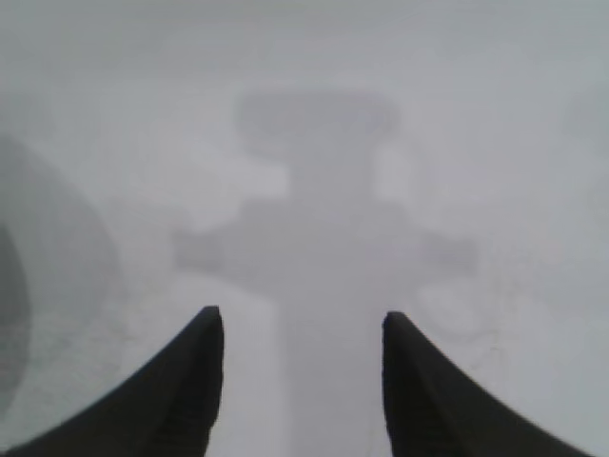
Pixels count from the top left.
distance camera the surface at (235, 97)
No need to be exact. 30 cm
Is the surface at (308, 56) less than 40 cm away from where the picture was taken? yes
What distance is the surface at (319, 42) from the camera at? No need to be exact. 29 cm
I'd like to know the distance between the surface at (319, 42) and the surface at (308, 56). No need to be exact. 1 cm
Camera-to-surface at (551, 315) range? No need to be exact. 30 cm
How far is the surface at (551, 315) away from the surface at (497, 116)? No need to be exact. 12 cm
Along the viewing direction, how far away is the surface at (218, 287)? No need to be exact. 31 cm
